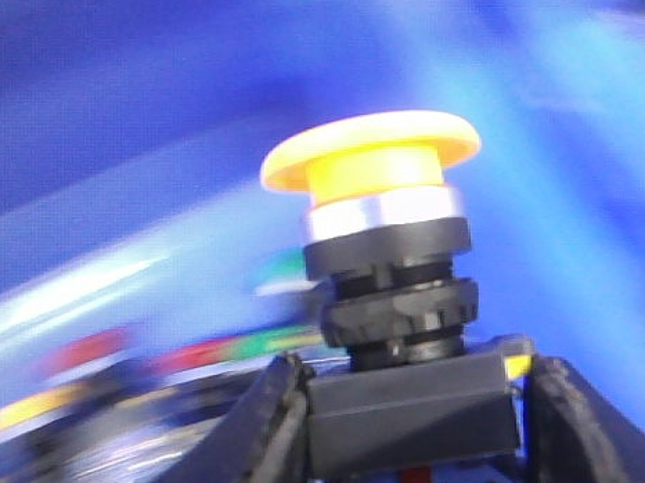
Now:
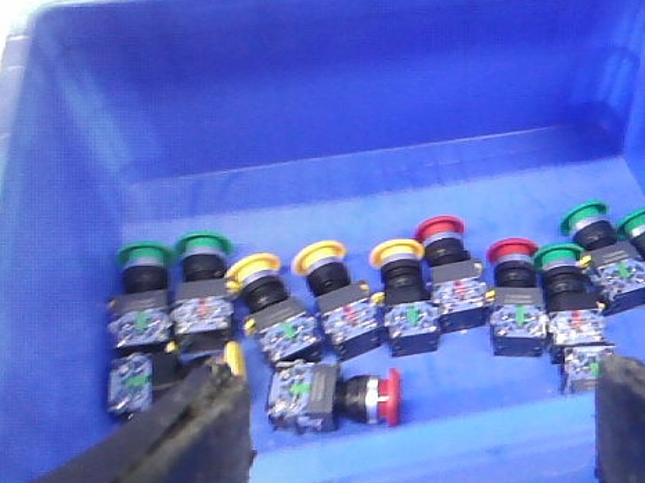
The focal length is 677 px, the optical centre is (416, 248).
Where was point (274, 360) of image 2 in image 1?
out of view
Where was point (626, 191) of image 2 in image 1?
hidden
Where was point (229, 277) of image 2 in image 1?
out of view
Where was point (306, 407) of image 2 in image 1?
out of view
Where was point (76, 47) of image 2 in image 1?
out of view
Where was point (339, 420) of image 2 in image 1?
out of view
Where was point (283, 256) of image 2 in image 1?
out of view
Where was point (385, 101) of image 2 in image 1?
out of view
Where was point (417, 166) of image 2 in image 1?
[42, 237]
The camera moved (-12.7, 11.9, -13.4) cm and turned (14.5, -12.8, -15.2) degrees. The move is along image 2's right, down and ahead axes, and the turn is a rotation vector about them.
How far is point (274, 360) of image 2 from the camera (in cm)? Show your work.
Same point in image 1: out of view, so can't triangulate
Estimated depth: about 42.1 cm
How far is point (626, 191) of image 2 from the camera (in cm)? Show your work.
Same point in image 1: hidden, so can't triangulate
Estimated depth: about 53.9 cm
